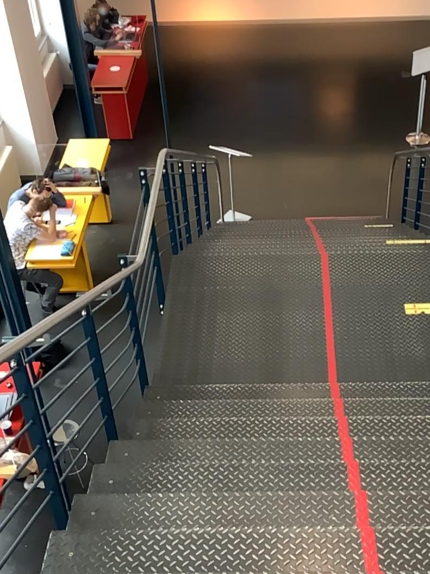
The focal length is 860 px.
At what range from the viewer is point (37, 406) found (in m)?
3.21

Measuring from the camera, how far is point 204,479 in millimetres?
3596

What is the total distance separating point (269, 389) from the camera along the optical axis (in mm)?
4818

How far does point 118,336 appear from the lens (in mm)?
4454

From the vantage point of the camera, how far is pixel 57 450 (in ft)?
11.2

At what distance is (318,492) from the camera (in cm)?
342

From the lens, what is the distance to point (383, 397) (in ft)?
15.0
